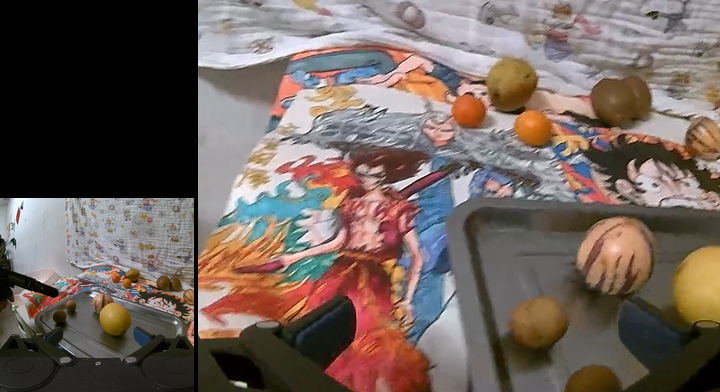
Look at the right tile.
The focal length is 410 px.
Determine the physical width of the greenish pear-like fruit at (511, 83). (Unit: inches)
2.1 inches
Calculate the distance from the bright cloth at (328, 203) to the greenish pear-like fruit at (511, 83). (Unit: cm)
24.4 centimeters
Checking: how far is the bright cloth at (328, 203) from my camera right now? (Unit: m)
0.251 meters
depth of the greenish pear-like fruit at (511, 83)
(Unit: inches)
16.5 inches
